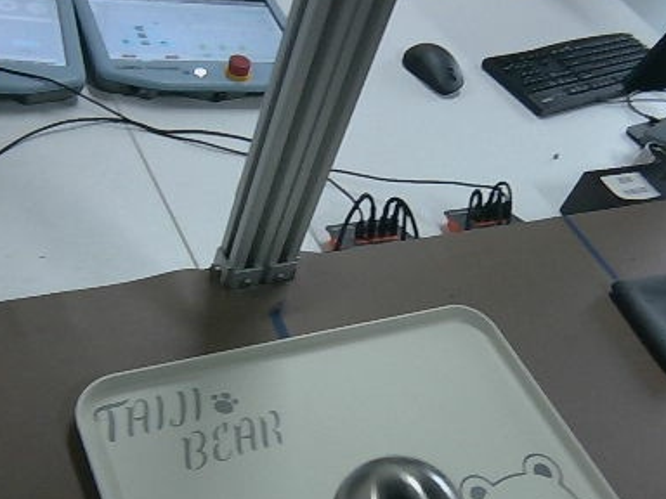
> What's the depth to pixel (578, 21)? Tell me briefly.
Around 174.5 cm.
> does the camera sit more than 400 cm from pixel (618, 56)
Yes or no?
no
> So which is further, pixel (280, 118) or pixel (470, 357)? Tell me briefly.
Farther: pixel (470, 357)
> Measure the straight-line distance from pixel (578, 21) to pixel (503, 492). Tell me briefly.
They're about 134.1 cm apart.
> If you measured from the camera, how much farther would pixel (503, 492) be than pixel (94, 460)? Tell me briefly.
10.1 cm more distance.
